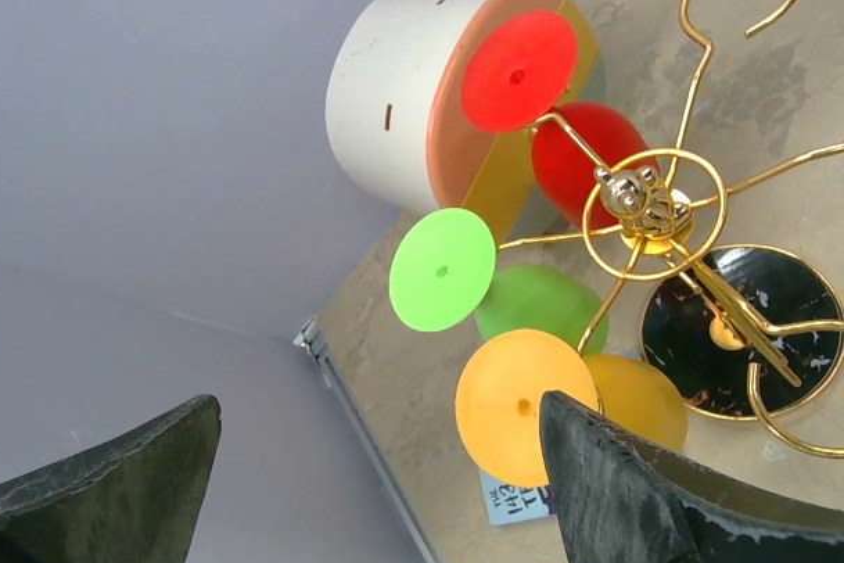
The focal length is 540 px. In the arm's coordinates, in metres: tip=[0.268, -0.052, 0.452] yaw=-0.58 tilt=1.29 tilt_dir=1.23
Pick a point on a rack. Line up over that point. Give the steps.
Rack: at (643, 205)
Going straight down, the gripper lands at: (715, 482)
Offset right in the picture ≈ 0.053 m (as if seen from straight overhead; perspective puts the point's pixel left of the landing spot)
Offset up in the picture ≈ 0.096 m
Picture right, in the arm's axes = (cos(yaw), sin(yaw)) = (cos(-0.58), sin(-0.58)) = (0.836, -0.548)
Picture up, in the arm's axes = (-sin(yaw), cos(yaw)) = (0.548, 0.836)
Move = offset right × picture right + offset up × picture up = 0.053 × (0.836, -0.548) + 0.096 × (0.548, 0.836) = (0.097, 0.051) m
Goal = tip + move = (0.268, -0.052) + (0.097, 0.051) = (0.365, -0.001) m
Length of the move = √(0.097² + 0.051²) = 0.110 m
Lined up to begin with (within 0.02 m)? 0.110 ≥ 0.02, so no
